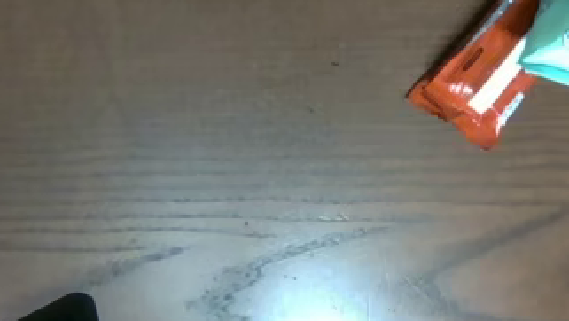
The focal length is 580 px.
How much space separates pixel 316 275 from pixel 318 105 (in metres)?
0.091

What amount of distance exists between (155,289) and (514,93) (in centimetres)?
21.0

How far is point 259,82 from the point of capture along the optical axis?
293mm

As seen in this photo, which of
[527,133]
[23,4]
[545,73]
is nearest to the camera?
[545,73]

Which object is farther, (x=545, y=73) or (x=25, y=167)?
(x=25, y=167)

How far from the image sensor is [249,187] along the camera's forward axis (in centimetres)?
30.3

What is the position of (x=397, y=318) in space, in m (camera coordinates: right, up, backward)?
(0.064, -0.088, -0.321)

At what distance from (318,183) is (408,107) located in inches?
2.46

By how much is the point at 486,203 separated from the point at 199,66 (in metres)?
0.170

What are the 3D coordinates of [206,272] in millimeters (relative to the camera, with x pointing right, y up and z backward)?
(-39, -57, -310)

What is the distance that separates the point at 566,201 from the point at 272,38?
0.189 meters

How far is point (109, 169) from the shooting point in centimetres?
29.8

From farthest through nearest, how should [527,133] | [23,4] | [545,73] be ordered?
1. [527,133]
2. [23,4]
3. [545,73]

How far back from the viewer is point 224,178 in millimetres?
302

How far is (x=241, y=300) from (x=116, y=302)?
0.062m

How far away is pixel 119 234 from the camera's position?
30.4 cm

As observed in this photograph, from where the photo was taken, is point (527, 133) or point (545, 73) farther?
point (527, 133)

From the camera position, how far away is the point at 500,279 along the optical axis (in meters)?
0.320

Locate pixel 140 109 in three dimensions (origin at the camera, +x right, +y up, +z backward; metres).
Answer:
(-0.069, 0.026, -0.293)

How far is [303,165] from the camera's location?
302mm

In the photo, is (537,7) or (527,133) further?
(527,133)

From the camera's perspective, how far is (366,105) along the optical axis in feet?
0.977

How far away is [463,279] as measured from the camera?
319mm
